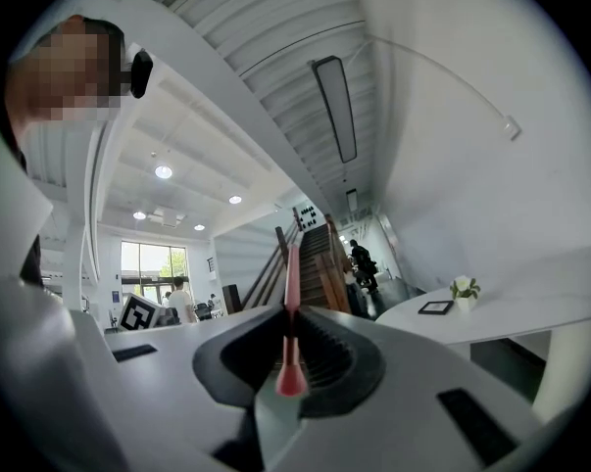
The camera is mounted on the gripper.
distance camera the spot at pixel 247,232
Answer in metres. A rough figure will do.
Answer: About 2.84 metres from the camera.
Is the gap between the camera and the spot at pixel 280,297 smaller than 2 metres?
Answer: no
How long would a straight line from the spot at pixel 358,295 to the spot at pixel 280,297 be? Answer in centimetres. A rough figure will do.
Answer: roughly 150 centimetres
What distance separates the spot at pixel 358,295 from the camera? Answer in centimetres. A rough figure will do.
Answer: About 246 centimetres.
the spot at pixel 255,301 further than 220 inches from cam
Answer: no
